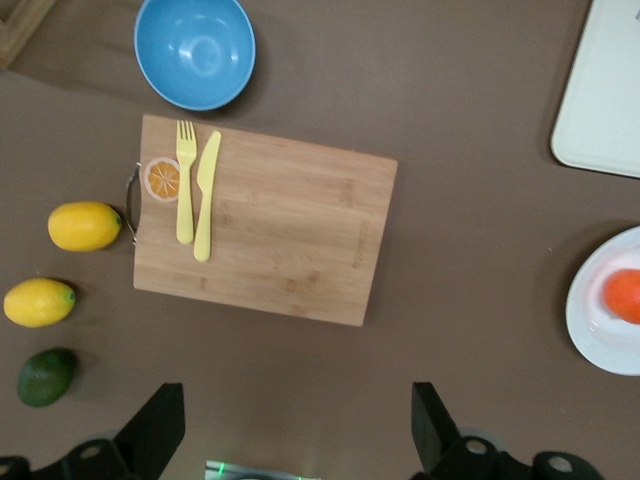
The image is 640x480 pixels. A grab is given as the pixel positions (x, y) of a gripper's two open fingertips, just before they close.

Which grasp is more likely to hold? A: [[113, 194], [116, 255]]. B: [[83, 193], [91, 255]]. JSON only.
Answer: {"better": "B", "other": "slips"}

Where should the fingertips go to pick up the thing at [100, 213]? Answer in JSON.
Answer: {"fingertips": [[73, 193], [102, 254]]}

